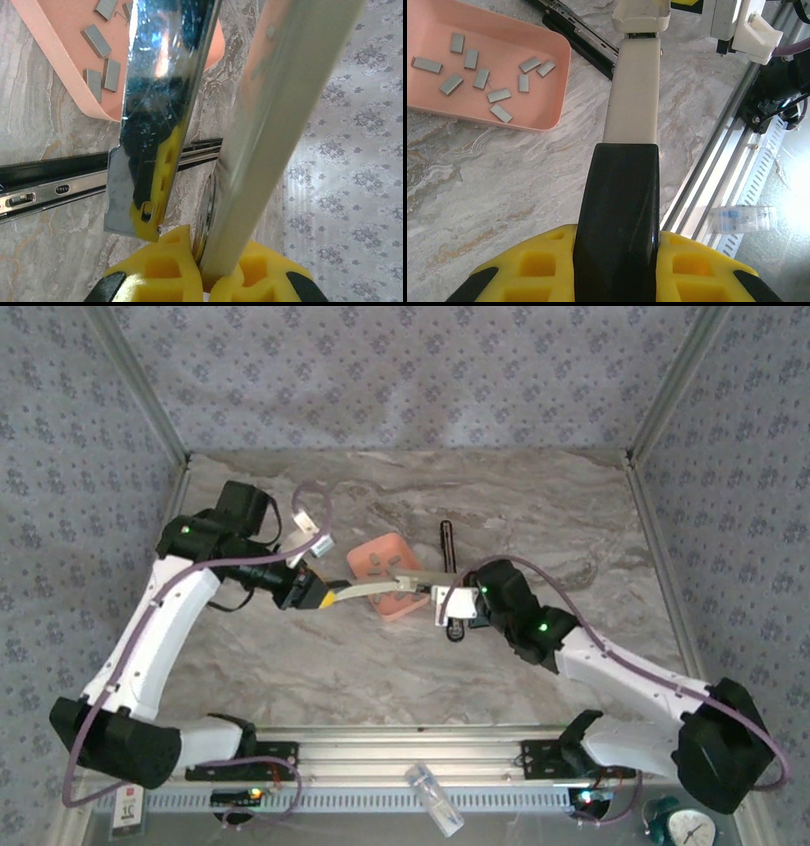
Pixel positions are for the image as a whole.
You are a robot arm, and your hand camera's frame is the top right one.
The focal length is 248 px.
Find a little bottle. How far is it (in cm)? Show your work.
Location: (740, 219)
Opposite edges: (741, 205), (744, 233)
Size in pixels = sqrt((744 - 741)**2 + (233 - 205)**2) = 28 px
Real size ~ 4.6 cm
Depth = focal length * real size / size in pixels = 248 * 4.6 / 28 = 40.7 cm
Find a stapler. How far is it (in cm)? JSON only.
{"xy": [632, 94], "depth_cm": 11.3}
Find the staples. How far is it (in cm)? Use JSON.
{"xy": [481, 78], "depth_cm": 30.6}
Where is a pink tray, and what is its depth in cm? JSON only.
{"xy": [555, 100], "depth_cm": 33.7}
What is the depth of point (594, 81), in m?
0.369
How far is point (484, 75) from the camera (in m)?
0.307
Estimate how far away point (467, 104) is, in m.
0.300
